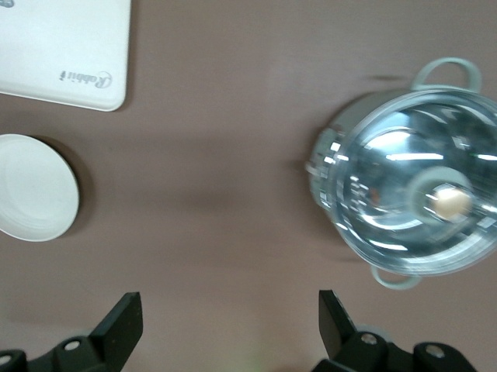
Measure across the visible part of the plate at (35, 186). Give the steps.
Real span ≈ 18.7 cm
Edge pixels: (39, 141), (39, 241)
Span in the image = 241 - 141 = 100 px
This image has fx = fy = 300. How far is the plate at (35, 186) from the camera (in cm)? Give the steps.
Depth = focal length · real span / span in the image = 300 · 18.7 / 100 = 56.1 cm
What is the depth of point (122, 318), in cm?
12.6
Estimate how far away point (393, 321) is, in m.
0.57
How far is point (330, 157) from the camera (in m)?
0.39
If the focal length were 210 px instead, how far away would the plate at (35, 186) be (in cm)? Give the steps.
Depth = focal length · real span / span in the image = 210 · 18.7 / 100 = 39.3 cm
